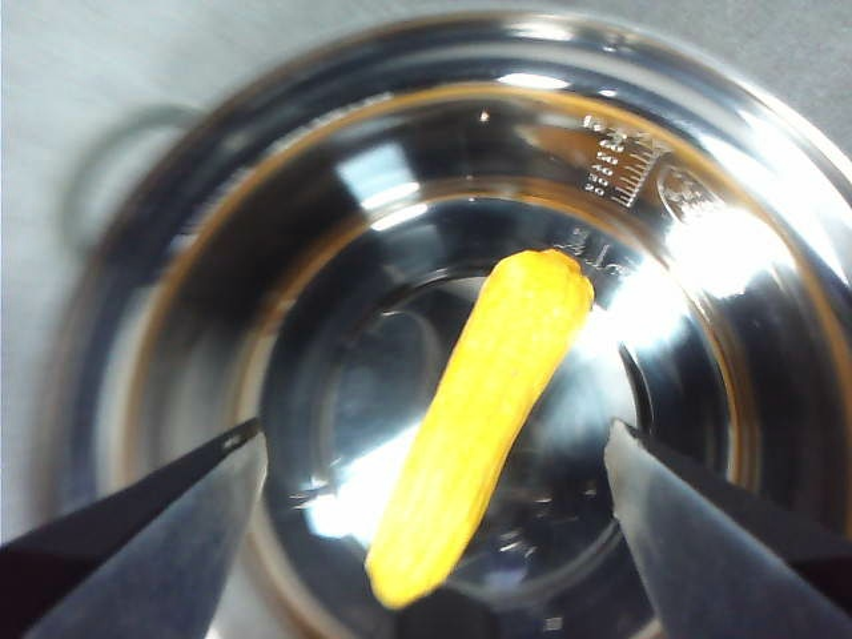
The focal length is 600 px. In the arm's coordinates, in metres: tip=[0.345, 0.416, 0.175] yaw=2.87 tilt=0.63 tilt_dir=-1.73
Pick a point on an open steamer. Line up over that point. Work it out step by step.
Open steamer: pixel (161, 334)
Spot straight below the gripper: (450, 446)
Offset right in the image ~ -0.090 m
Offset up in the image ~ 0.033 m
Image right, in the arm's axes = (cos(yaw), sin(yaw)) = (cos(2.87), sin(2.87)) = (-0.963, 0.268)
Image up, in the arm's axes = (-sin(yaw), cos(yaw)) = (-0.268, -0.963)
Move = offset right * image right + offset up * image up = -0.090 * (-0.963, 0.268) + 0.033 * (-0.268, -0.963) = (0.078, -0.056) m
Goal = tip + move = (0.345, 0.416) + (0.078, -0.056) = (0.423, 0.360) m
Length of the move = sqrt(0.078**2 + (-0.056)**2) = 0.096 m
Lined up before moving (within 0.02 m)? 0.096 >= 0.02, so no
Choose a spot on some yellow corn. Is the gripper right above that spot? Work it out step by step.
Yellow corn: pixel (482, 420)
Spot straight below the gripper: (450, 446)
Offset right in the image ~ 0.010 m
Offset up in the image ~ 0.009 m
Image right, in the arm's axes = (cos(yaw), sin(yaw)) = (cos(2.87), sin(2.87)) = (-0.963, 0.268)
Image up, in the arm's axes = (-sin(yaw), cos(yaw)) = (-0.268, -0.963)
Move = offset right * image right + offset up * image up = 0.010 * (-0.963, 0.268) + 0.009 * (-0.268, -0.963) = (-0.012, -0.006) m
Goal = tip + move = (0.345, 0.416) + (-0.012, -0.006) = (0.333, 0.410) m
Length of the move = sqrt((-0.012)**2 + (-0.006)**2) = 0.013 m
Lined up (within 0.02 m)? 0.013 < 0.02, so yes
